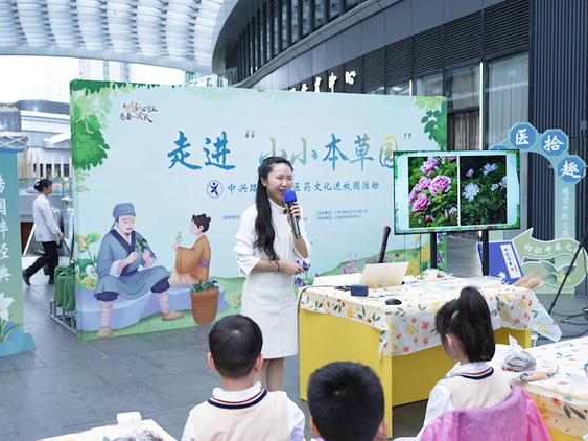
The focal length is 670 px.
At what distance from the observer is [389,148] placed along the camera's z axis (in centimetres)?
741

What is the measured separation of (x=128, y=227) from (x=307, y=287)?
241 centimetres

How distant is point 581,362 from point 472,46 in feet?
31.4

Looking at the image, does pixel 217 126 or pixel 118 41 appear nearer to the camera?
pixel 217 126

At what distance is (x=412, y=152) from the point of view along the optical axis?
459 centimetres

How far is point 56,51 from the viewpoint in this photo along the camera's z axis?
106ft

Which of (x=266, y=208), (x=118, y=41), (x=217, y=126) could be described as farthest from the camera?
(x=118, y=41)

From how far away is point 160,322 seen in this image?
20.1ft

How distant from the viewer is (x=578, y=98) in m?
9.78

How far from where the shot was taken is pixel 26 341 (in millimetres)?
5453

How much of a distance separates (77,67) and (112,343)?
3561 cm

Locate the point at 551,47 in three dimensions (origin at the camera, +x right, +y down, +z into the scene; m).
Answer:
(3.80, -2.55, 10.08)

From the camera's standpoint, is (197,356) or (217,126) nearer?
(197,356)

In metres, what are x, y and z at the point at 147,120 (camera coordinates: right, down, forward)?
(-1.31, -0.89, 5.92)

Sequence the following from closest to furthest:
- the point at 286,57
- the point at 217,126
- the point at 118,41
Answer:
1. the point at 217,126
2. the point at 286,57
3. the point at 118,41

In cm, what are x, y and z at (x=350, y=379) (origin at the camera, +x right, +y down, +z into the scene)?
(14, 38, 163)

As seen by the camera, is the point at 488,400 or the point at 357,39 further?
the point at 357,39

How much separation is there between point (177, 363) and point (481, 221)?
2.47 metres

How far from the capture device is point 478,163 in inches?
185

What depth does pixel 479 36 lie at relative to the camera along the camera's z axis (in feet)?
37.5

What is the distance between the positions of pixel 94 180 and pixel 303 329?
8.46 feet

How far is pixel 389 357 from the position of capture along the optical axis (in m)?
3.46

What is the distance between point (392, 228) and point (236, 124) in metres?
2.11
